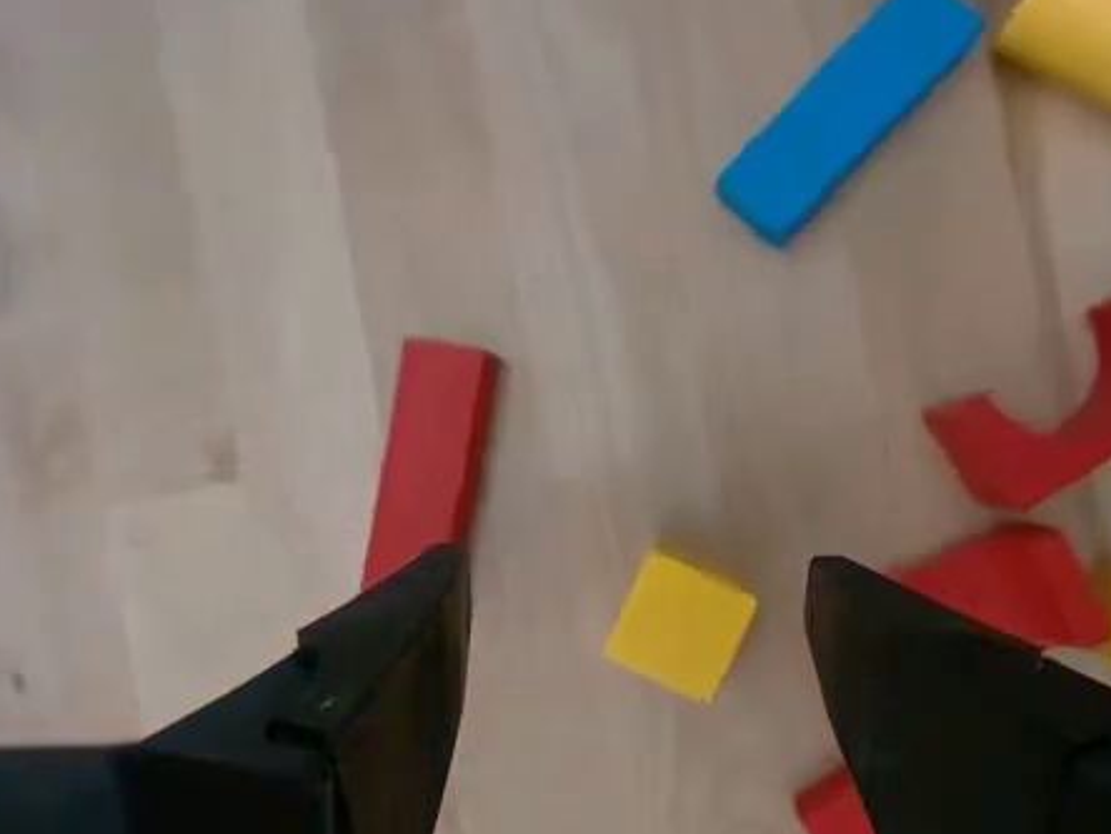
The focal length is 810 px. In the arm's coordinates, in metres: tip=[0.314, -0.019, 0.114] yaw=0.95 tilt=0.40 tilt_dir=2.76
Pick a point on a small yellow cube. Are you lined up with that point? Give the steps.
Small yellow cube: at (679, 627)
Where the gripper would land: (669, 537)
Offset right in the picture ≈ 0.002 m
Offset up in the picture ≈ -0.020 m
Picture right, in the arm's axes = (cos(yaw), sin(yaw)) = (cos(0.95), sin(0.95)) = (0.582, 0.813)
Picture up, in the arm's axes = (-sin(yaw), cos(yaw)) = (-0.813, 0.582)
Move = offset right × picture right + offset up × picture up = 0.002 × (0.582, 0.813) + (-0.020) × (-0.813, 0.582) = (0.017, -0.010) m
Goal = tip + move = (0.314, -0.019) + (0.017, -0.010) = (0.331, -0.029) m
Length of the move = √(0.017² + (-0.010)²) = 0.01972 m
Lined up (within 0.02 m)? 0.01972 < 0.02, so yes
